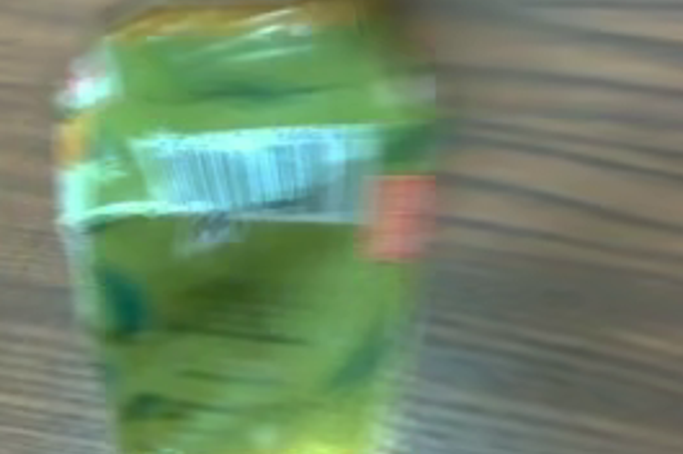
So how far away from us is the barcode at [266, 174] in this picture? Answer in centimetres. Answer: 14.1 cm
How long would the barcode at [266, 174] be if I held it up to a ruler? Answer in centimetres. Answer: 3.9 cm
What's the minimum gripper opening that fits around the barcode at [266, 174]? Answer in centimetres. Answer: 1.5 cm
